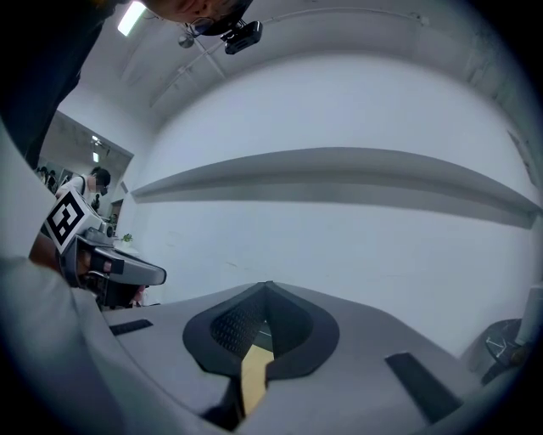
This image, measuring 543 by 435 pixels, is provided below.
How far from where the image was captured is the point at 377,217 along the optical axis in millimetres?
433

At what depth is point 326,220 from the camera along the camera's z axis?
0.509m

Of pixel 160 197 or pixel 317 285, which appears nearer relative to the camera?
pixel 317 285

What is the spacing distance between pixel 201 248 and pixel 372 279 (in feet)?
2.842

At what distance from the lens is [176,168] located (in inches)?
31.37

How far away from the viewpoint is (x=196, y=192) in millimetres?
867

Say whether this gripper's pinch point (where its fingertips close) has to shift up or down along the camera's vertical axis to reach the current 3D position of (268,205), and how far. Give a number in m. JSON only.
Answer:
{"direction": "up", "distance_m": 0.120}

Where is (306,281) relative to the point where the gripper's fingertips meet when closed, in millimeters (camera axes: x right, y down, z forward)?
(148, 196, 367)

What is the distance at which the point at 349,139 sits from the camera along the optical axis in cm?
38.9

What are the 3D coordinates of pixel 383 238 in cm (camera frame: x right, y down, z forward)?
(43.7, 7.6, 40.7)

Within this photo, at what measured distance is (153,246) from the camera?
95.4cm

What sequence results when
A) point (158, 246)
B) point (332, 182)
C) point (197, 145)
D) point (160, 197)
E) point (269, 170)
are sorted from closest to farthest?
point (332, 182) → point (269, 170) → point (197, 145) → point (158, 246) → point (160, 197)

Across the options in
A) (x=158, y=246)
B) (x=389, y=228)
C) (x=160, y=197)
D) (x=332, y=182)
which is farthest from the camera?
(x=160, y=197)

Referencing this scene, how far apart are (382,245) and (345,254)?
0.503 feet

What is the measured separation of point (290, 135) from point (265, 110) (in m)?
0.302

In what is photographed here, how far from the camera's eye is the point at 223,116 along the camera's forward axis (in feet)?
2.485

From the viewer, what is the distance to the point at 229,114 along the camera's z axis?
73.7 cm

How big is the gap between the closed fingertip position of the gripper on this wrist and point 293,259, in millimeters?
437

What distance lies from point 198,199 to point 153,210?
83.1cm

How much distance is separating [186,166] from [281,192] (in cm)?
67.0

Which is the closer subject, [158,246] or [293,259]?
[293,259]

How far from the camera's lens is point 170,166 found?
853 mm

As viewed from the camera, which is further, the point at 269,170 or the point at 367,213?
the point at 269,170

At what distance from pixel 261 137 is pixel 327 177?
358 millimetres

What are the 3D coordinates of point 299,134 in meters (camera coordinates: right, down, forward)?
(0.119, -0.350, 0.472)

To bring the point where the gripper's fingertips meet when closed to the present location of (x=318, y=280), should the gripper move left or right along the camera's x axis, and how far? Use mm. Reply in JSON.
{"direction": "right", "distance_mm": 192}

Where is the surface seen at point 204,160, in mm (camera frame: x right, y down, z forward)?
(-385, -342, 662)
